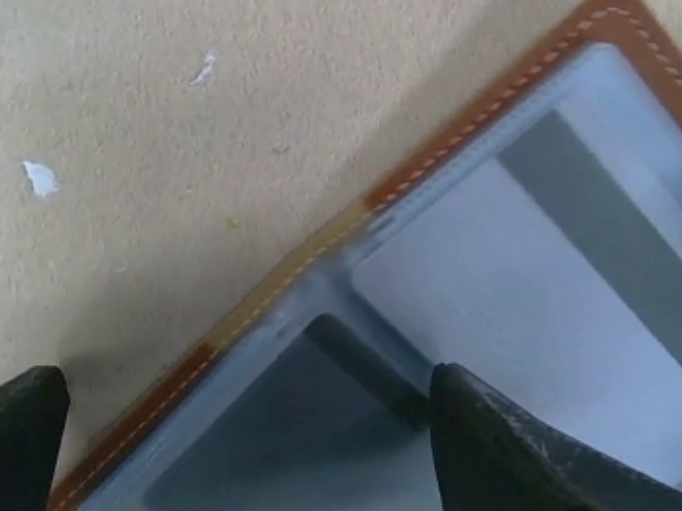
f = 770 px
Q: Estimate the distance between the camera and the striped card @ (592, 287).
A. 5.5 cm
B. 15.0 cm
C. 3.3 cm
D. 9.1 cm
A: B. 15.0 cm
Q: Tell me if the surface at (580, 380) is farther away than the surface at (606, 466).
A. No
B. Yes
A: B. Yes
Q: how far away is the surface at (242, 209) from the surface at (606, 274)
A. 7.1 cm
B. 13.2 cm
A: A. 7.1 cm
Q: In terms of distance to the camera, which is greater: the surface at (510, 486) or the surface at (242, 209)?
A. the surface at (242, 209)
B. the surface at (510, 486)
A: A. the surface at (242, 209)
